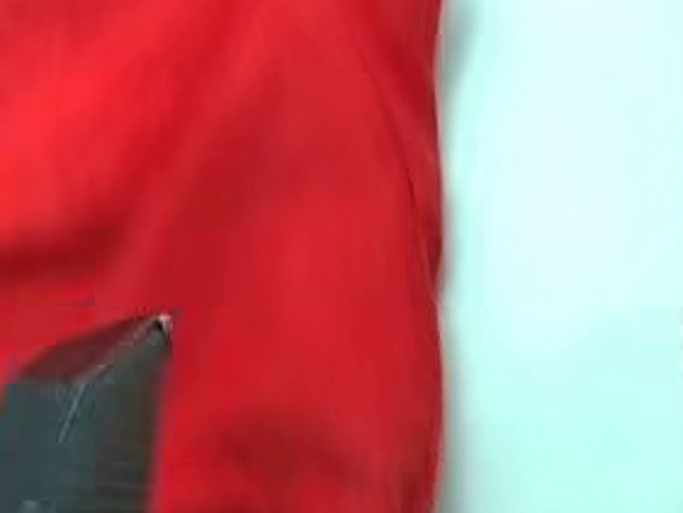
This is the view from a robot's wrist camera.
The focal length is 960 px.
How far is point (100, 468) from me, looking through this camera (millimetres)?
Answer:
74 mm.
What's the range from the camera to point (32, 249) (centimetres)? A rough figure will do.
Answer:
13 cm.
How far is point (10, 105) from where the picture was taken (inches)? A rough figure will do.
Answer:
6 in.
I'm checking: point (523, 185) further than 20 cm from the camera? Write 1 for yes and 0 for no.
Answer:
0
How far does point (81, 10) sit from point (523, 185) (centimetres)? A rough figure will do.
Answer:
7 cm.
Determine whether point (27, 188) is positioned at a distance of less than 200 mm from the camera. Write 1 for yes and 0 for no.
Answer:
1
